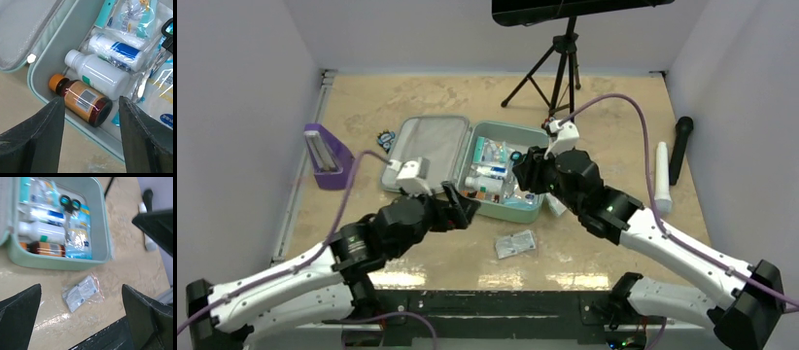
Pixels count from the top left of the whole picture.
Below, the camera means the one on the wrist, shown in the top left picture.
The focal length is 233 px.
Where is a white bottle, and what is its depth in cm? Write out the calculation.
Position in the image: (97, 70)
Edges: (67, 52), (125, 90)
Size in the image = √((125 − 67)² + (90 − 52)²) = 69 px
True size ≈ 10.6 cm
Depth = focal length × true size ÷ size in the image = 233 × 10.6 ÷ 69 = 35.8 cm
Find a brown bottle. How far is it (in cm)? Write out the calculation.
Position in the image: (78, 98)
Edges: (51, 77), (107, 117)
Size in the image = √((107 − 51)² + (117 − 77)²) = 69 px
True size ≈ 10.5 cm
Depth = focal length × true size ÷ size in the image = 233 × 10.5 ÷ 69 = 35.5 cm
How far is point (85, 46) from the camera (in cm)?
36.7
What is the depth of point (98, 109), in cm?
31.2
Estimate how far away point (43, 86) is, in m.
0.35
